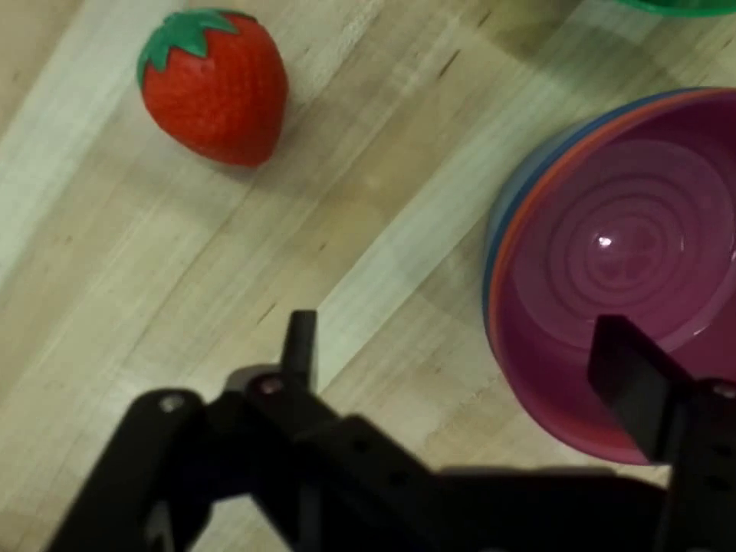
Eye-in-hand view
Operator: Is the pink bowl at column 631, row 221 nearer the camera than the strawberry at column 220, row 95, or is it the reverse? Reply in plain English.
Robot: Comparing the pink bowl at column 631, row 221 and the strawberry at column 220, row 95, the smaller distance from the camera belongs to the strawberry.
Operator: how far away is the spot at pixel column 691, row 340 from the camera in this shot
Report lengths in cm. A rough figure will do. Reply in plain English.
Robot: Along the camera's viewing axis, the spot at pixel column 691, row 340 is 23 cm out.
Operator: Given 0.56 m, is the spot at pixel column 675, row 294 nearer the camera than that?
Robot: yep
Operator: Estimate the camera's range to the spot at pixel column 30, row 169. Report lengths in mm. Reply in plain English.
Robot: Along the camera's viewing axis, the spot at pixel column 30, row 169 is 207 mm out.
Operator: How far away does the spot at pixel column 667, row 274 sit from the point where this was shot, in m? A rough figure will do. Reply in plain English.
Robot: The spot at pixel column 667, row 274 is at a depth of 0.23 m.
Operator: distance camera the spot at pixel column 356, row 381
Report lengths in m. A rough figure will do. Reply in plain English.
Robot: The camera is separated from the spot at pixel column 356, row 381 by 0.25 m.
